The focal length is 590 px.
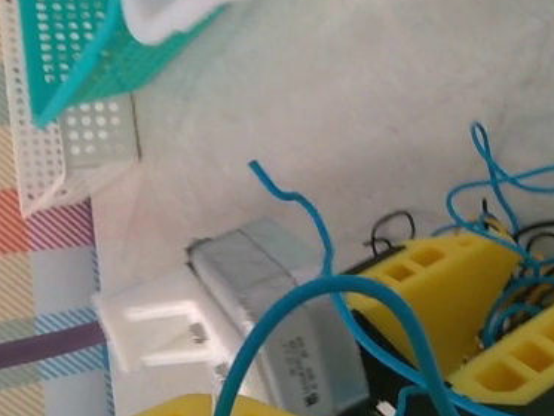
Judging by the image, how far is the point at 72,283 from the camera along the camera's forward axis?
0.78 m

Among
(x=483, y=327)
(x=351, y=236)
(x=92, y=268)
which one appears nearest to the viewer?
(x=483, y=327)

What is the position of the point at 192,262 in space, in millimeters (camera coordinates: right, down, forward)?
(-22, 14, 149)

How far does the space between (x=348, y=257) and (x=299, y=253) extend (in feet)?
0.67

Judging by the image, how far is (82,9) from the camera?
0.56 meters

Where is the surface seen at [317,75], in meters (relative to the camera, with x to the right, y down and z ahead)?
(0.023, -0.079, 0.350)

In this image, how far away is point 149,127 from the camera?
561mm

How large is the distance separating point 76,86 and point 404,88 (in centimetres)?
24.1

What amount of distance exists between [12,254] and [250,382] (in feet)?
2.27

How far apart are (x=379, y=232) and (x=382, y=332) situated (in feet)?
0.44

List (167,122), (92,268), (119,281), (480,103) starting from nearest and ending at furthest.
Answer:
1. (480,103)
2. (167,122)
3. (119,281)
4. (92,268)

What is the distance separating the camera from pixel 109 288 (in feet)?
2.31

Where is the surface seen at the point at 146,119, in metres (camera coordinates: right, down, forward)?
(-0.129, -0.087, 0.566)

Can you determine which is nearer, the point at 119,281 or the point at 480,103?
the point at 480,103

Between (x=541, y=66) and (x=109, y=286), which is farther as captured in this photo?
(x=109, y=286)

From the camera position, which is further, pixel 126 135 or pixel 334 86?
pixel 126 135

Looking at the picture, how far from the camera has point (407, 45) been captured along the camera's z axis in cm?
29.4

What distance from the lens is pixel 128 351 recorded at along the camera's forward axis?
0.15 meters

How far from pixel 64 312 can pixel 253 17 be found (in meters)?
0.54

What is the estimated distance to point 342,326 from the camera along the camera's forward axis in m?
0.14

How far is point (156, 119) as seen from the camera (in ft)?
1.79

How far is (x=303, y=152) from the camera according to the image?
14.45 inches

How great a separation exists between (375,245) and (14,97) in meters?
0.61
